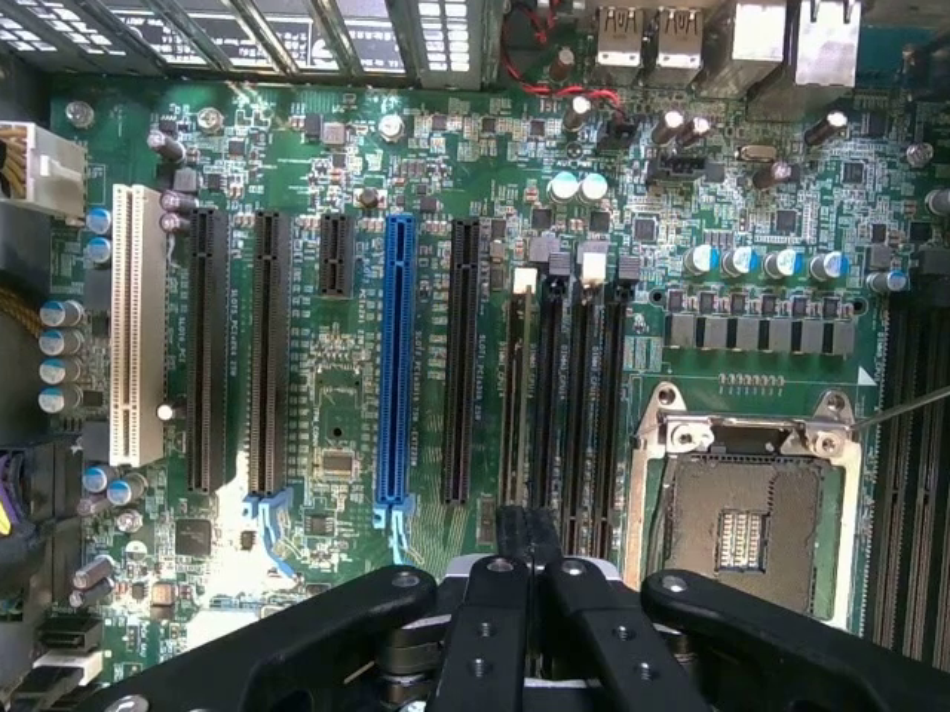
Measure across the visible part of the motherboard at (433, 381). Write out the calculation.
Actual span ≈ 26.2 cm
Opposite edges: (78, 378), (881, 386)
Span in the image = sqrt((881 - 78)^2 + (386 - 378)^2) = 803 px
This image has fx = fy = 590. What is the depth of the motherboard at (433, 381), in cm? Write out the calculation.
Distance = focal length * actual span / span in the image = 590 * 26.2 / 803 = 19.3 cm
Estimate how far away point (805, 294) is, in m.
0.188
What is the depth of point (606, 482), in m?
0.189
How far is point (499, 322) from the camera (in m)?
0.189
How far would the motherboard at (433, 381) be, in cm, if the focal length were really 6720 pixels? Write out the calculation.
Distance = focal length * actual span / span in the image = 6720 * 26.2 / 803 = 219.3 cm
